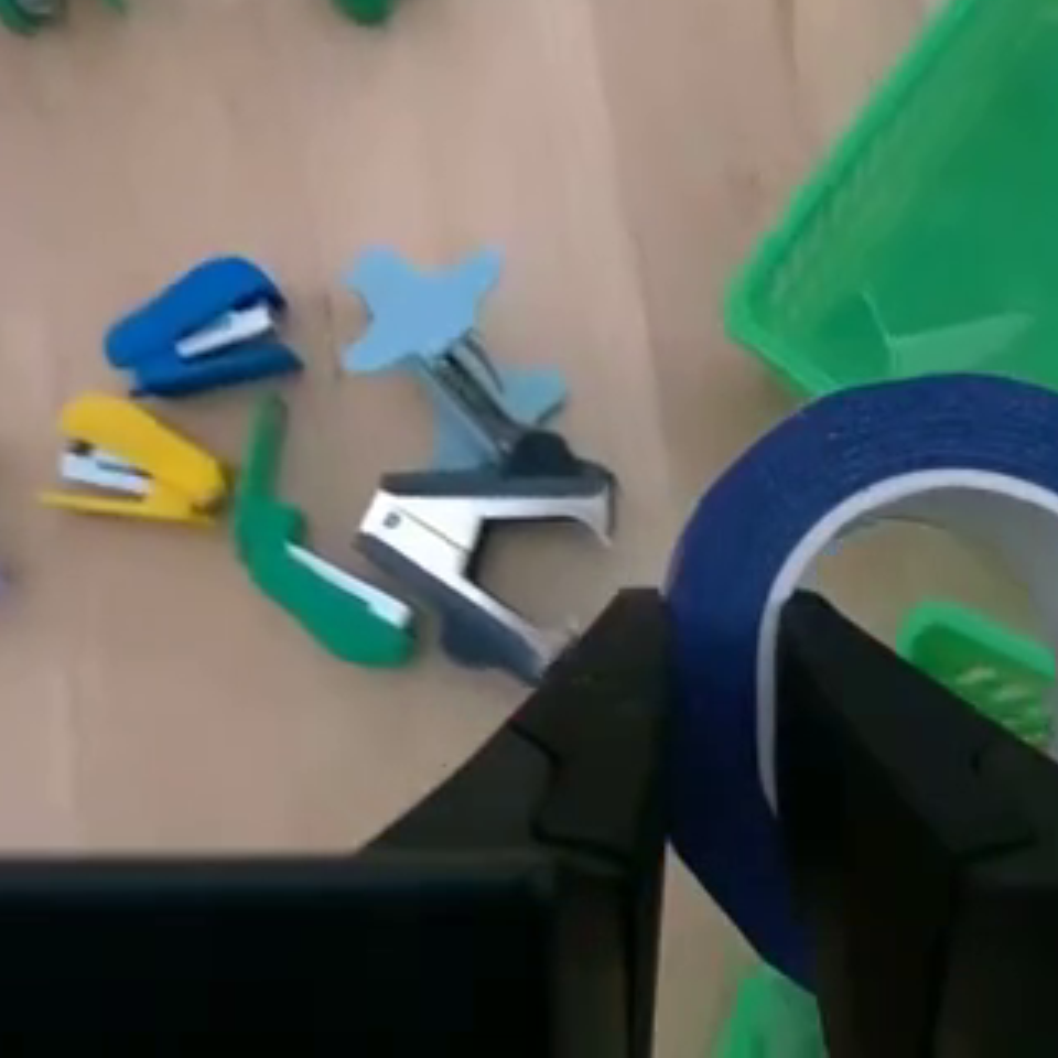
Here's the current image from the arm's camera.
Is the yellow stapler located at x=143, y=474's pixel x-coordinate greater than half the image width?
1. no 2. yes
1
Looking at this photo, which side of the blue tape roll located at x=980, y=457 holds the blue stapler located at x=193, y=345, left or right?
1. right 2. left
2
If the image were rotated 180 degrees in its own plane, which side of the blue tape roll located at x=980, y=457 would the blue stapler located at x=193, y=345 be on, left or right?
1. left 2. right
2
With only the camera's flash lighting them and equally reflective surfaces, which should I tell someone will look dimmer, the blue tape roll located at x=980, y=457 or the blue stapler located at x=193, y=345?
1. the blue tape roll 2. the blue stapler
2
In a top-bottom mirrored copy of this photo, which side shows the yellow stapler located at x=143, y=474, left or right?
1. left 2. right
1
